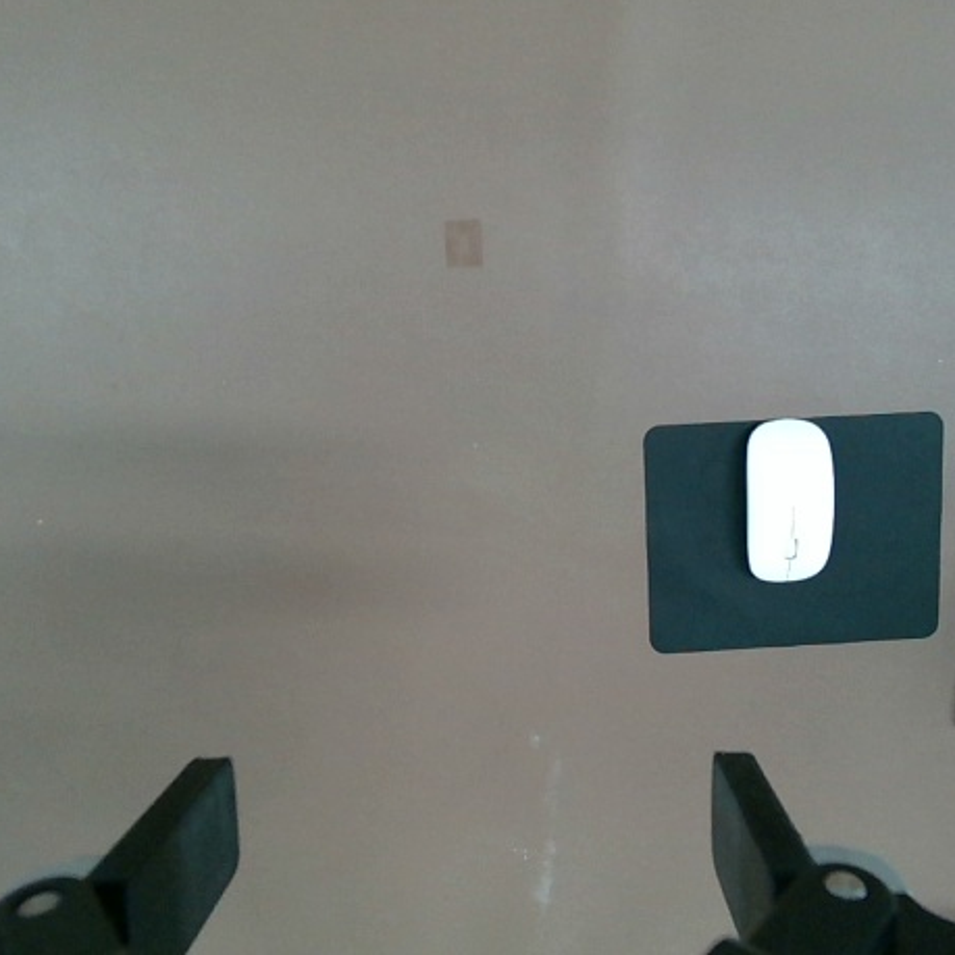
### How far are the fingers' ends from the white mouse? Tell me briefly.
Distance from the fingertips to the white mouse: 42.5 cm.

